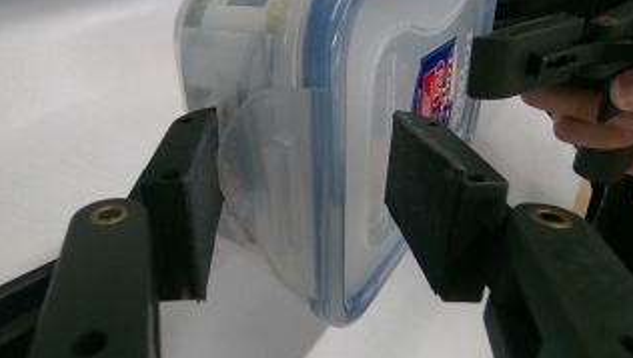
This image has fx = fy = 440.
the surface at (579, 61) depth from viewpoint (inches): 6.3
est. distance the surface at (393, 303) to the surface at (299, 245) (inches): 4.6
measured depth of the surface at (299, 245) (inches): 4.5
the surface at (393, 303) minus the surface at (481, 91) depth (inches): 2.2
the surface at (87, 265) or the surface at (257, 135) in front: surface at (87, 265)
